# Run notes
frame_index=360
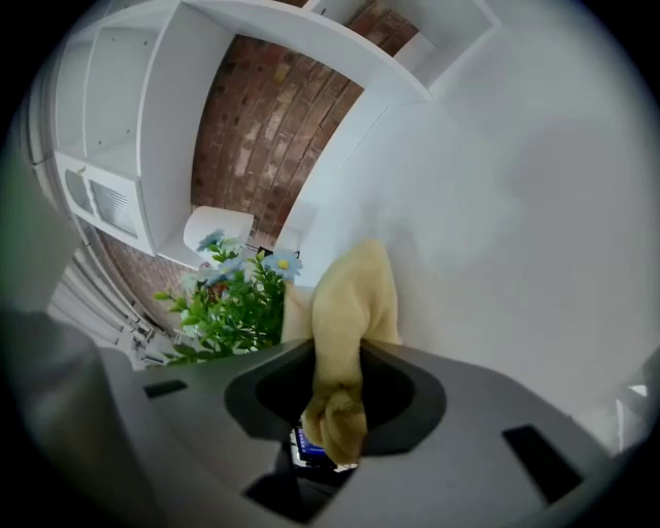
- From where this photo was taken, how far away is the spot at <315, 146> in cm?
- The z-distance from the camera to the spot at <315, 146> is 47.2 cm.
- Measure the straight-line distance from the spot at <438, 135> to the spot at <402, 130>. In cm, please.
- Between the spot at <438, 135> and the spot at <402, 130>, the distance is 11.0 cm.
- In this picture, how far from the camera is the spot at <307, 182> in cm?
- Along the camera's viewing axis, the spot at <307, 182> is 49.4 cm out.
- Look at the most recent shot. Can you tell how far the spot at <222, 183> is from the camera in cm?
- Measured from the camera, the spot at <222, 183> is 52.6 cm away.
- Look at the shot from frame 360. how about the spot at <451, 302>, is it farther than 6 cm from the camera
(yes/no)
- yes
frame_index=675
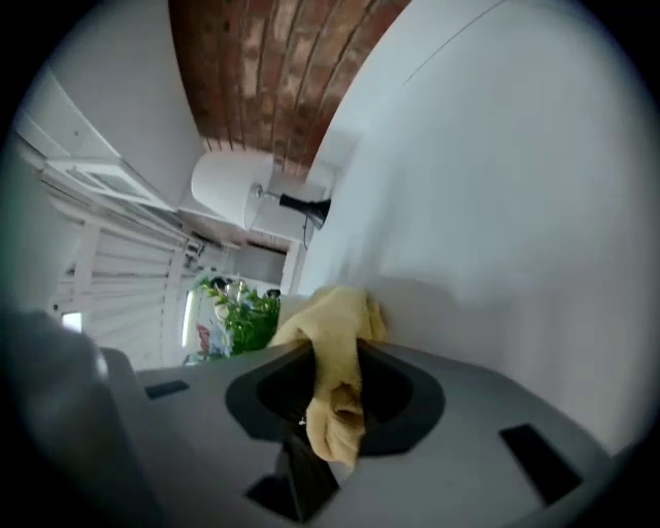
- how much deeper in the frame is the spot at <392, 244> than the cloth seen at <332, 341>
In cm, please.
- The depth offset of the spot at <392, 244> relative to the cloth seen at <332, 341> is 5.7 cm.
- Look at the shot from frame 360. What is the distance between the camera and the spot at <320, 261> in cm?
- Relative to the camera, the spot at <320, 261> sits at a depth of 34.7 cm.
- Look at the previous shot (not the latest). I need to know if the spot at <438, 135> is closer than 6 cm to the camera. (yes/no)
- no
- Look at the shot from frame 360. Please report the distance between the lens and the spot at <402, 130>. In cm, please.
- The camera sees the spot at <402, 130> at a depth of 22.4 cm.
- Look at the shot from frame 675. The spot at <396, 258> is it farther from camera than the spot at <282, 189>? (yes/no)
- no
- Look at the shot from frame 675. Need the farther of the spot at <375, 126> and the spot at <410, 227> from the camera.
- Between the spot at <410, 227> and the spot at <375, 126>, the one that lies farther from the camera is the spot at <375, 126>.
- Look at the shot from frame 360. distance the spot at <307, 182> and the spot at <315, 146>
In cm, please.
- Measured point to point, the spot at <307, 182> and the spot at <315, 146> are 13.5 cm apart.
